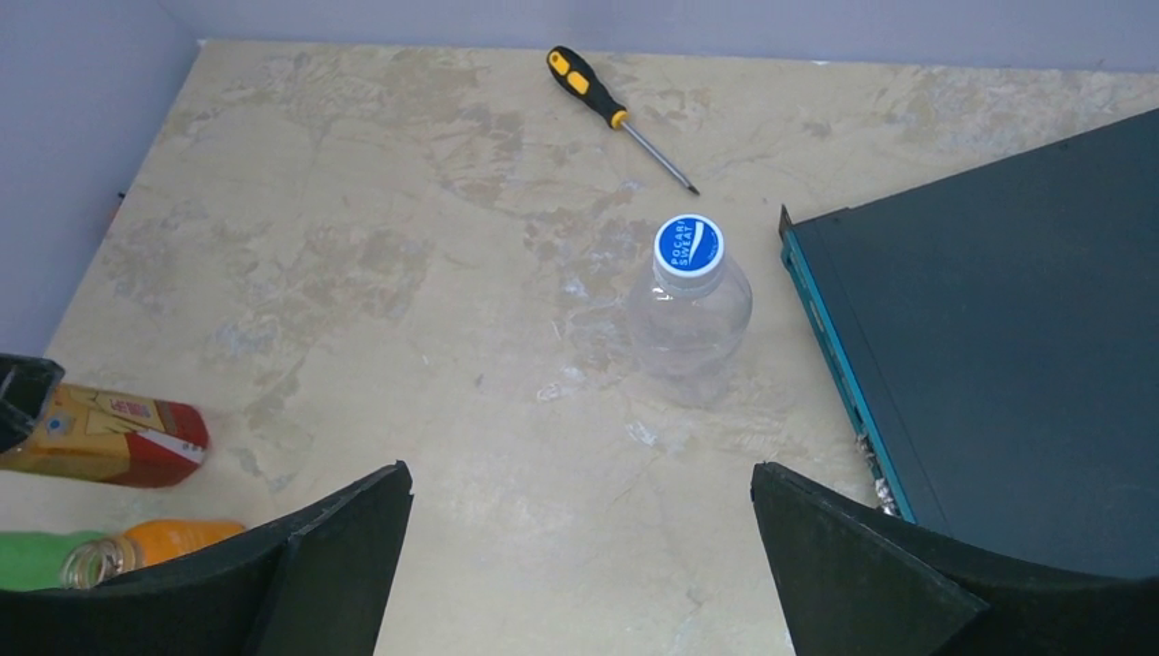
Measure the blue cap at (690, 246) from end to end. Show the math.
Real size ≈ 2.9 cm
Edge pixels: (653, 246), (723, 246)
Size in the image = 723 - 653 = 70 px
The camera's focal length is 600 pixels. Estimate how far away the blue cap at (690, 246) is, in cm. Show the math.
Distance from the camera = focal length · real size / size in the image = 600 · 2.9 / 70 = 24.9 cm
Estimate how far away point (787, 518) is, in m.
0.122
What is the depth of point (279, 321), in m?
0.545
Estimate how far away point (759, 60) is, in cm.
52.1
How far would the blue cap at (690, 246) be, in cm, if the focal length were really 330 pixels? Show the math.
Distance from the camera = focal length · real size / size in the image = 330 · 2.9 / 70 = 13.7 cm
